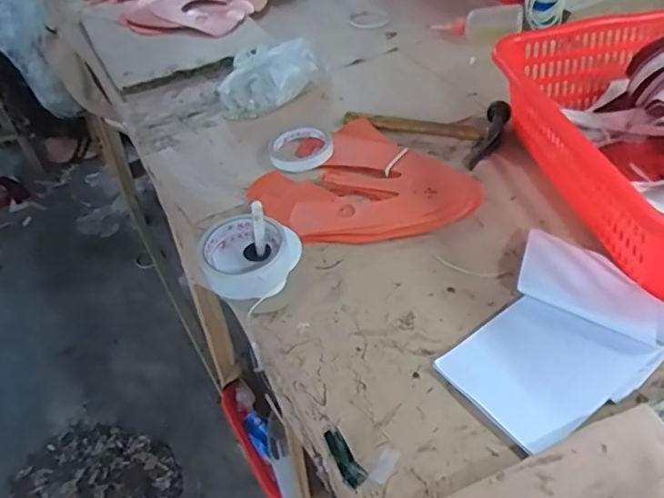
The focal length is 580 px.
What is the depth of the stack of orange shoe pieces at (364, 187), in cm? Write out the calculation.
Edges: (245, 194), (483, 192)
Physical size ≈ 31.2 cm
Size in pixels = √((483 − 245)² + (194 − 192)²) = 238 px
Depth = focal length × physical size ÷ size in pixels = 580 × 31.2 ÷ 238 = 76.0 cm
